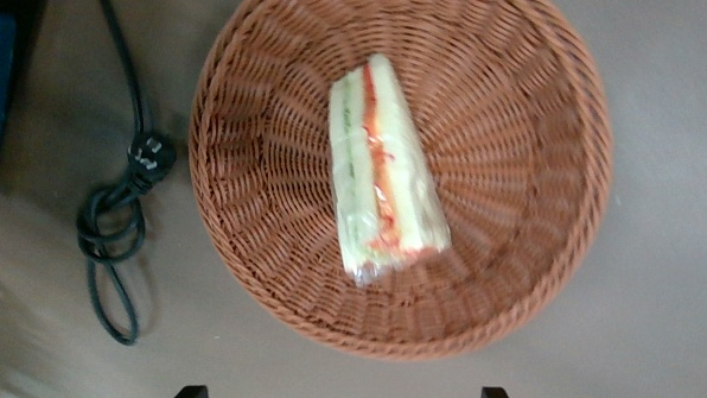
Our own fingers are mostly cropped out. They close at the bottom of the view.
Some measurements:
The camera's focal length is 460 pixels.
<question>What's the lateral misalignment of the sandwich relative to the jaws? Answer in mm. No need to be exact. Number only. Positive means right.</question>
<answer>+13</answer>
<question>The basket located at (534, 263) closer than 98 millimetres to the fingertips?</question>
<answer>No</answer>
<question>If the gripper moves 60 millimetres in the direction it points, is it still short of the sandwich, or not?</question>
<answer>Yes</answer>
<question>Up or down, in the image from the gripper's camera, to point the fingers at the sandwich?</question>
<answer>up</answer>
